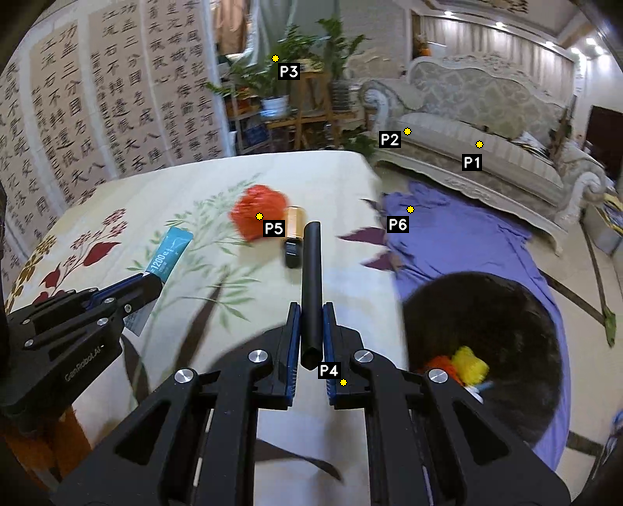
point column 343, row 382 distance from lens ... 0.069 m.
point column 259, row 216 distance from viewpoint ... 0.230 m.
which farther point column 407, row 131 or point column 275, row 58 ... Point column 407, row 131.
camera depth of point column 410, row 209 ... 1.324 m.
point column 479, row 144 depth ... 1.091 m.
